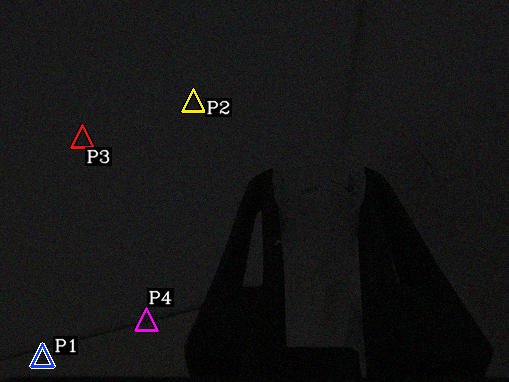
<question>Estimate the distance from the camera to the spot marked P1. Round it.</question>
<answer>38 centimetres, roughly.</answer>
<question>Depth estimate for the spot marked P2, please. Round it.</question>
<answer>25 centimetres from the camera.</answer>
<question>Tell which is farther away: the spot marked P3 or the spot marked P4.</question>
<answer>The spot marked P4 is further.</answer>
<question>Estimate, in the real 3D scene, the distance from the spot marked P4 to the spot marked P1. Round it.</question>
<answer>Best guess: 11 centimetres.</answer>
